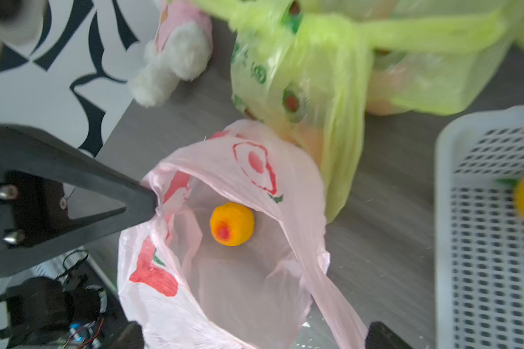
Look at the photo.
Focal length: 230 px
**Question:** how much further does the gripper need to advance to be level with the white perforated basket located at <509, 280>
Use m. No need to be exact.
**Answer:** Approx. 0.15 metres

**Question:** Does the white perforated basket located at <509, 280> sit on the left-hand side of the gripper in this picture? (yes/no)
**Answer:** No

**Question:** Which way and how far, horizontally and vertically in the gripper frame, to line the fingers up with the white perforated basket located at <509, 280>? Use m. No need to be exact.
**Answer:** 0.30 metres to the right and 0.11 metres down

